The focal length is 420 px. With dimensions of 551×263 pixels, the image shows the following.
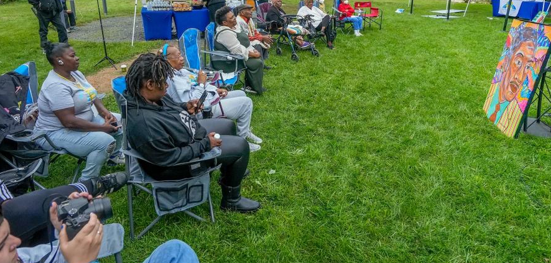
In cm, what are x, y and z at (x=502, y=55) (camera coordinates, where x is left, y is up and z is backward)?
(-259, 87, -488)

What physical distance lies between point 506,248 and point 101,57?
7.54m

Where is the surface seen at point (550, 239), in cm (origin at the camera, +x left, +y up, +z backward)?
(-179, -70, -277)

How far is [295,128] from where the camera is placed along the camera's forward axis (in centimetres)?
470

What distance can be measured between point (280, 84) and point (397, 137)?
2.38m

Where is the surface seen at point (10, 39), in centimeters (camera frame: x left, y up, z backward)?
(632, 219, -990)

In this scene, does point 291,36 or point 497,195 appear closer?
point 497,195

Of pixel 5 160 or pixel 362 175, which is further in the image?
pixel 362 175

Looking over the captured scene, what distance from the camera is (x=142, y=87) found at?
8.82ft

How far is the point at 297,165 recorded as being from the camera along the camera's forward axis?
3863 mm

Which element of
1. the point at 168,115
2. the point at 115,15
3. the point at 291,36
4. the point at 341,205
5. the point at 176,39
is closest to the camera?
the point at 168,115

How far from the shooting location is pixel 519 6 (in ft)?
44.0

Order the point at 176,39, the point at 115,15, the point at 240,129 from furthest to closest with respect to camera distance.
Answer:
the point at 115,15
the point at 176,39
the point at 240,129

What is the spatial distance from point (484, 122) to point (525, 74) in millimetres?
806

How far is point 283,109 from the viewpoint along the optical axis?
533 cm

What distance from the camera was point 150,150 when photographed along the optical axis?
2567mm

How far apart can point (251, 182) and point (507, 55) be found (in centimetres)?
322

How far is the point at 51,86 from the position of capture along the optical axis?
10.3ft

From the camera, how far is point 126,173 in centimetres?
293

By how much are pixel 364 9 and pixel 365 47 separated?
8.79ft

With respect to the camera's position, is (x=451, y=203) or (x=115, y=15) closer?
(x=451, y=203)

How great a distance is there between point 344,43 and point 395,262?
7.41 metres

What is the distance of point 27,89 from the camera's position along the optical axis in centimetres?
362
